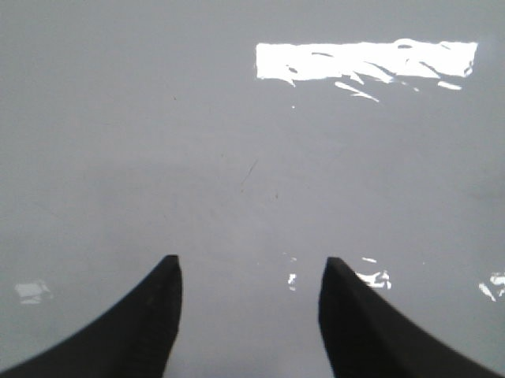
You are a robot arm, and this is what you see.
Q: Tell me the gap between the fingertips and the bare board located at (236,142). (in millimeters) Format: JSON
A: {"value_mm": 110}
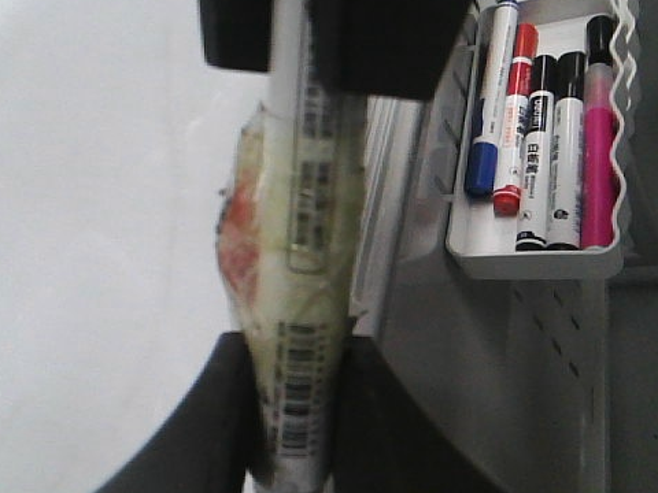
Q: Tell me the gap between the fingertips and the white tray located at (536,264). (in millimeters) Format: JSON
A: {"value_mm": 260}
